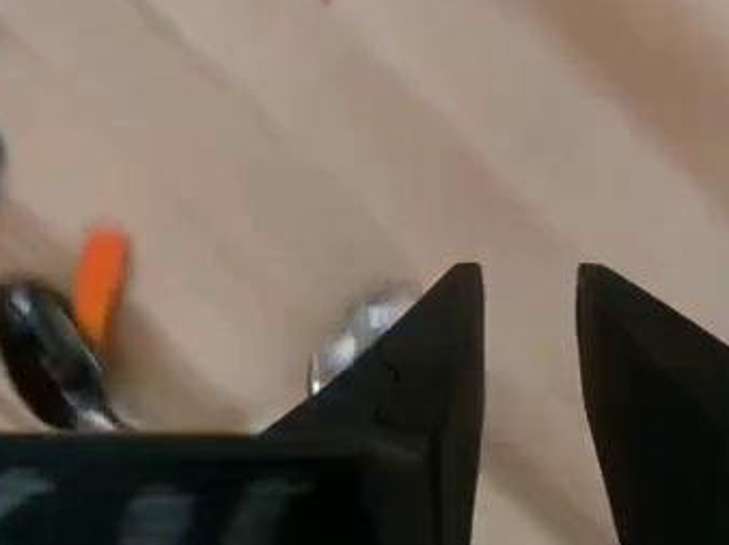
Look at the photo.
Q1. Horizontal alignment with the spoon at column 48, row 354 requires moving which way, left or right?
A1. Left

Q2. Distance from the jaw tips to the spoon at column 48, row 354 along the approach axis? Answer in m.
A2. 0.125 meters

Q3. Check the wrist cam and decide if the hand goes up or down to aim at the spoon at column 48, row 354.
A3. Down

